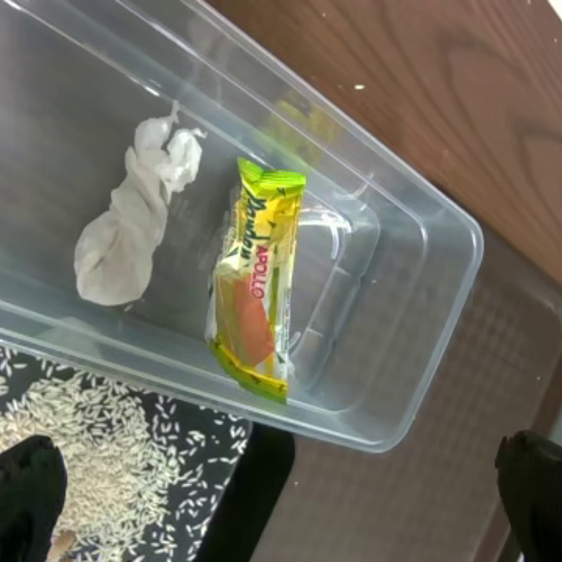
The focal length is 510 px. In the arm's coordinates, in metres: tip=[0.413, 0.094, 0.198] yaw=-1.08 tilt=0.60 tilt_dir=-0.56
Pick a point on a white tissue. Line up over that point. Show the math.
White tissue: at (119, 242)
Going straight down, the gripper lands at: (88, 296)
Error right in the image ≈ 0.015 m
Error up in the image ≈ 0.025 m
Image right, in the arm's axes = (cos(yaw), sin(yaw)) = (cos(-1.08), sin(-1.08)) = (0.471, -0.882)
Image up, in the arm's axes = (-sin(yaw), cos(yaw)) = (0.882, 0.471)
Move = error right × image right + error up × image up = 0.015 × (0.471, -0.882) + 0.025 × (0.882, 0.471) = (0.029, -0.001) m
Target = tip + move = (0.413, 0.094) + (0.029, -0.001) = (0.442, 0.093) m
Length of the move = √(0.029² + (-0.001)²) = 0.029 m
Already lined up (within 0.02 m)? 0.029 ≥ 0.02, so no
